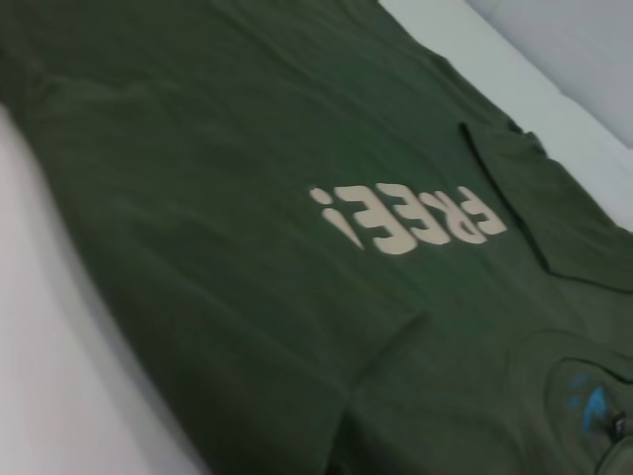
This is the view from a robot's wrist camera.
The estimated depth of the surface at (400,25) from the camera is 67.6 cm.
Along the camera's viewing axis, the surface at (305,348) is 24.5 cm out.
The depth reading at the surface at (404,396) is 25.6 cm.
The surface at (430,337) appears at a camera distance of 29.6 cm.
